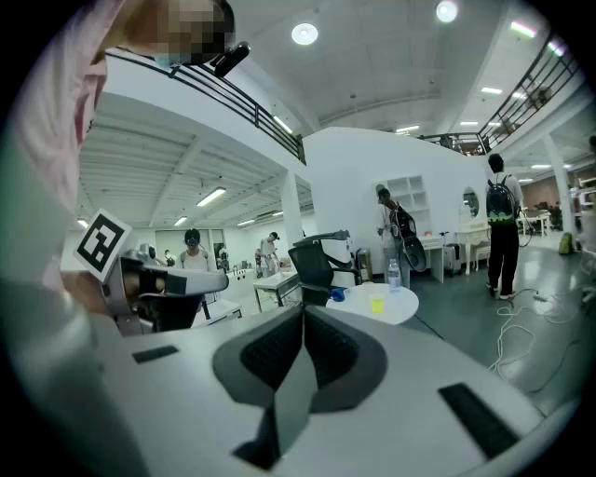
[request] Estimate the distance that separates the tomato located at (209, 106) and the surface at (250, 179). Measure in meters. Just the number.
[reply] Tomato not found.
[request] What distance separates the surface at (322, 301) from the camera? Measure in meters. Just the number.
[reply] 1.12
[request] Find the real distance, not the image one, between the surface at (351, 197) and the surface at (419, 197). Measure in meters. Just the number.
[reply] 1.30
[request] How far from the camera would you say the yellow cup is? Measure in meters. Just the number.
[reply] 0.56
